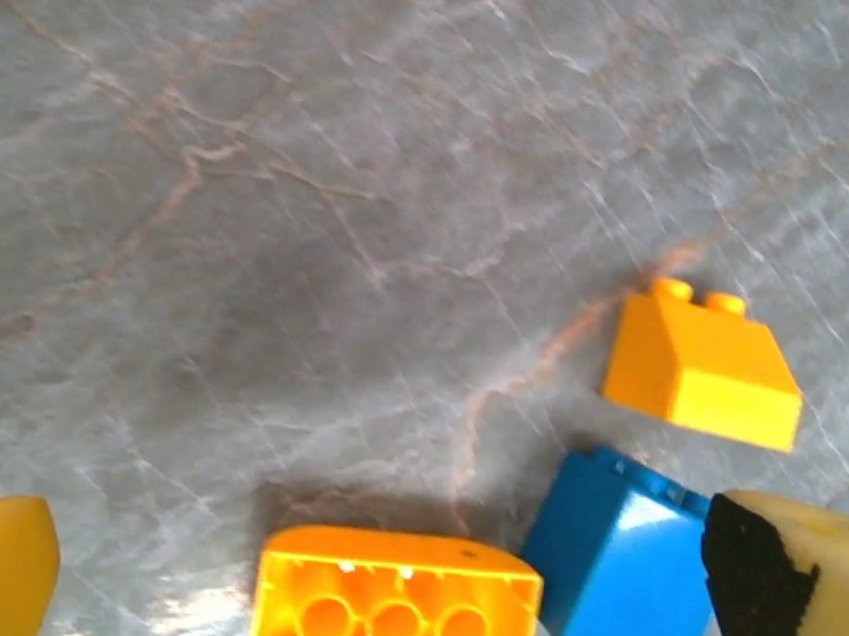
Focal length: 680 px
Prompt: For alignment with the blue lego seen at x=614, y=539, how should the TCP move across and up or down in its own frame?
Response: Right by 54 mm; down by 44 mm.

